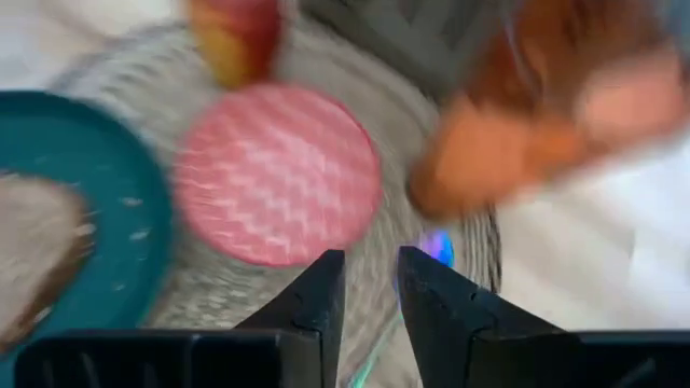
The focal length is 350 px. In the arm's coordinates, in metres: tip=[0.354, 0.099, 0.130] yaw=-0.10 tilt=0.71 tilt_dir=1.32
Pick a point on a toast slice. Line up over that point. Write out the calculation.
Toast slice: at (46, 230)
Spot straight below the gripper: (330, 292)
Offset right in the picture ≈ -0.178 m
Offset up in the picture ≈ 0.032 m
Picture right, in the arm's axes = (cos(yaw), sin(yaw)) = (cos(-0.10), sin(-0.10)) = (0.995, -0.100)
Picture up, in the arm's axes = (-sin(yaw), cos(yaw)) = (0.100, 0.995)
Move = offset right · picture right + offset up · picture up = -0.178 · (0.995, -0.100) + 0.032 · (0.100, 0.995) = (-0.174, 0.050) m
Target = tip + move = (0.354, 0.099) + (-0.174, 0.050) = (0.180, 0.149) m
Distance to move = √((-0.174)² + 0.050²) = 0.181 m
Lined up already (within 0.02 m)? 0.181 ≥ 0.02, so no
